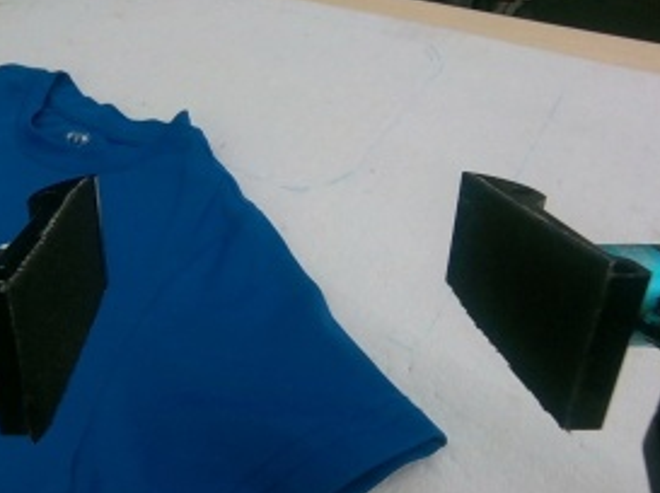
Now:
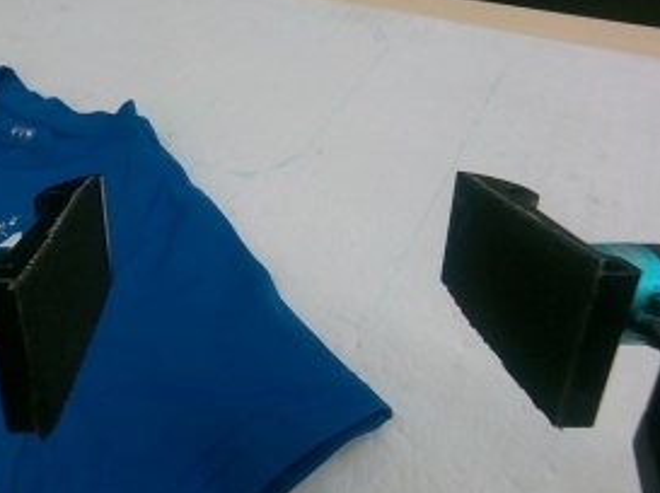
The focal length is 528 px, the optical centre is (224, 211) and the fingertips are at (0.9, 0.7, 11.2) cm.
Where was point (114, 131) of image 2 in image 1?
[168, 140]
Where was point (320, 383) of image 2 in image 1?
[372, 405]
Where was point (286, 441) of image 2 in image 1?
[338, 462]
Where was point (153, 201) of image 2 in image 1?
[206, 213]
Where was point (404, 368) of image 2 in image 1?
[457, 395]
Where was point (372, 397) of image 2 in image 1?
[425, 423]
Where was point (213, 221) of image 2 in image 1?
[265, 235]
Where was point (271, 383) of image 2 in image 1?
[322, 402]
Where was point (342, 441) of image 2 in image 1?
[394, 465]
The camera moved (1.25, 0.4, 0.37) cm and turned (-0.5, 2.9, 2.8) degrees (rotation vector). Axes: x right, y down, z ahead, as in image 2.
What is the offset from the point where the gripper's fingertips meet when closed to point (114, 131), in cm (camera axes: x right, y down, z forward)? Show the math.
Same point in image 1: (168, 140)
Lens distortion: small
With the camera's turn undone = (168, 140) rotated by (0.5, -2.9, -2.8) degrees = (137, 138)
Disparity in x = 137 − 114 = 23 px
Pixels from centre = 137 − 224 = -87 px
Depth = (focal length × move right − pixels from centre × move ahead) / disparity = (528 × 1.25 − (-87) × 0.37) / 23 = (660 − (-32.19)) / 23 = 692.19 / 23 = 30.1 cm
Right of the camera = (x − centre x) × depth / focal length = (114 − 224) × 30.1 / 528 = -6.3 cm
Down from the camera = (y − centre y) × depth / focal length = (131 − 211) × 30.1 / 528 = -4.6 cm
From the fingertips = (right, down, depth) − fingertips = (-6.3, -4.6, 30.1) − (0.9, 0.7, 11.2) = (-7.2, -5.3, 18.9) cm
Between the fingers? no
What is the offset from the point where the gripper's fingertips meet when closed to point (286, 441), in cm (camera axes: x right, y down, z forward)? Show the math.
Same point in image 1: (338, 462)
Lens distortion: small
With the camera's turn undone = (338, 462) rotated by (0.5, -2.9, -2.8) degrees = (322, 449)
Disparity in x = 322 − 286 = 36 px
Pixels from centre = 322 − 224 = 98 px
Depth = (focal length × move right − pixels from centre × move ahead) / disparity = (528 × 1.25 − 98 × 0.37) / 36 = (660 − 36.26) / 36 = 623.74 / 36 = 17.3 cm
Right of the camera = (x − centre x) × depth / focal length = (286 − 224) × 17.3 / 528 = 2.0 cm
Down from the camera = (y − centre y) × depth / focal length = (441 − 211) × 17.3 / 528 = 7.5 cm
From the fingertips = (right, down, depth) − fingertips = (2.0, 7.5, 17.3) − (0.9, 0.7, 11.2) = (1.1, 6.8, 6.1) cm
Between the fingers? no
